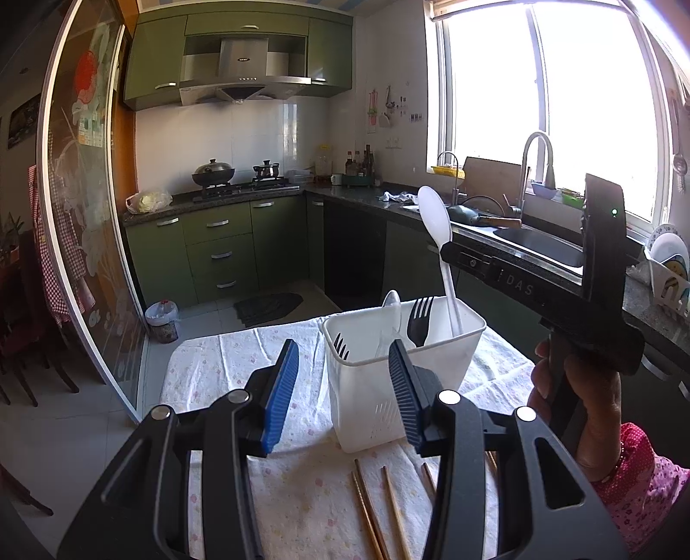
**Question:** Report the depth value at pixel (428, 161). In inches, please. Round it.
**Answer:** 57 inches

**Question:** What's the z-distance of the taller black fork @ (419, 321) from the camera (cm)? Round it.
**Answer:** 26 centimeters

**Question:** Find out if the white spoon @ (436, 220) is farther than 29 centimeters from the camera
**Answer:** No

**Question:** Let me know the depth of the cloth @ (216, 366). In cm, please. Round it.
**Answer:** 37 centimeters

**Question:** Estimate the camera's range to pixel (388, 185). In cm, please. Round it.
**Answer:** 177 centimeters

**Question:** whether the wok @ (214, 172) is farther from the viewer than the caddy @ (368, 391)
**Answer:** Yes

